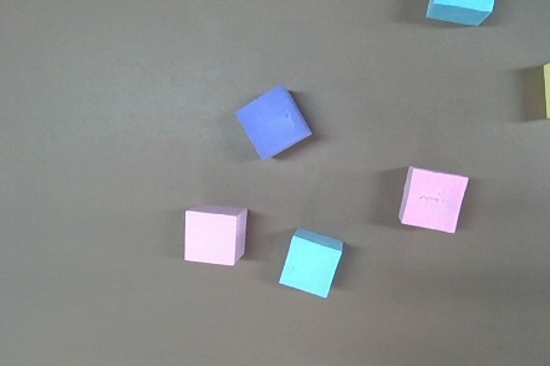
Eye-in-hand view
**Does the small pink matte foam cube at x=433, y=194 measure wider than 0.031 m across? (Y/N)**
Y

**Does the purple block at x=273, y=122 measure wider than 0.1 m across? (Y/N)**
N

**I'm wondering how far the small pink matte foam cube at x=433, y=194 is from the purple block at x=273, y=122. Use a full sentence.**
From the purple block at x=273, y=122 to the small pink matte foam cube at x=433, y=194 it is 0.194 m.

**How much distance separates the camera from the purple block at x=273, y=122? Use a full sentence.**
The distance between the camera and the purple block at x=273, y=122 comes out to 0.532 m.

